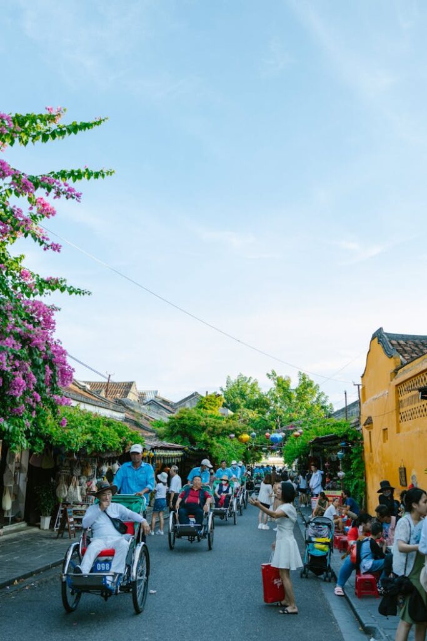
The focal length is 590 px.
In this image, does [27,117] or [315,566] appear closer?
[27,117]

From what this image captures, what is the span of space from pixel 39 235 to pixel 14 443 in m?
3.69

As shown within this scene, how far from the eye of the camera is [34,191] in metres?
8.29

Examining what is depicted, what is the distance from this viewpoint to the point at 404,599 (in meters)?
5.21

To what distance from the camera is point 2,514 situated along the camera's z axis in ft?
47.9

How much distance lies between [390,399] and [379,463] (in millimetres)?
2604

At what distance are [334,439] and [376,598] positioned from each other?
14022mm

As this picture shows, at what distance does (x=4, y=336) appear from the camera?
8656 mm

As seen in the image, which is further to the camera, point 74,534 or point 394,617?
point 74,534

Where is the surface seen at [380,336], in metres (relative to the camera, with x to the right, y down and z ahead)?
(4.72, 0.45, 16.73)

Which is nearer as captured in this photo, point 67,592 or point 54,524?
point 67,592

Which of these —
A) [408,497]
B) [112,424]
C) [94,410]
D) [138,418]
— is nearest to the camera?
[408,497]

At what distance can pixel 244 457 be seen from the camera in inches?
1821

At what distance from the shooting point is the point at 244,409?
61156mm

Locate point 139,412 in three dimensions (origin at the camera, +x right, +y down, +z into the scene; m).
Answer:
(-5.29, 6.62, 42.50)

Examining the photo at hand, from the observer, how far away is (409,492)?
5.90 meters

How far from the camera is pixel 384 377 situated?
15.8 metres

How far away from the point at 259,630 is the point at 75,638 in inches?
77.4

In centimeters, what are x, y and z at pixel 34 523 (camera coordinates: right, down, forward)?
(-481, 544, 1595)

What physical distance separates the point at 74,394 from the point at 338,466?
44.7ft

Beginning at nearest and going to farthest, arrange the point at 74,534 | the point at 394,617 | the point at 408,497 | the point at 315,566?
1. the point at 408,497
2. the point at 394,617
3. the point at 315,566
4. the point at 74,534

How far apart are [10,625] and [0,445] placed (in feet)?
26.8

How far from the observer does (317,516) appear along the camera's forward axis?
11469 mm
